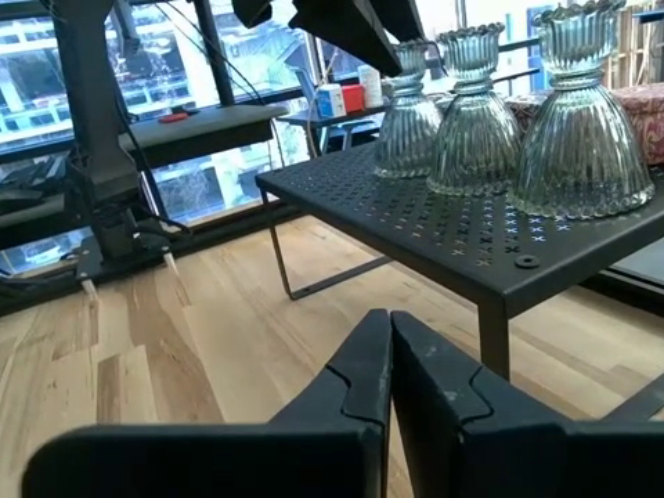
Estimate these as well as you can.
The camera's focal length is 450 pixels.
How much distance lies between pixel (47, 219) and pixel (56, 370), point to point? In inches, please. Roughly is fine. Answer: about 22 inches
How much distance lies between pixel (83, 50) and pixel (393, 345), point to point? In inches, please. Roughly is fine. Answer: about 22 inches
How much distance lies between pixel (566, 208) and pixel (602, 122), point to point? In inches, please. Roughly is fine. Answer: about 2 inches
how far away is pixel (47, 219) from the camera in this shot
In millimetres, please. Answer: about 883 millimetres
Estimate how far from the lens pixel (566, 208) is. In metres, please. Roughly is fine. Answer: about 0.21 metres
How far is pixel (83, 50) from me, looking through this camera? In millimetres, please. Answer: about 498 millimetres
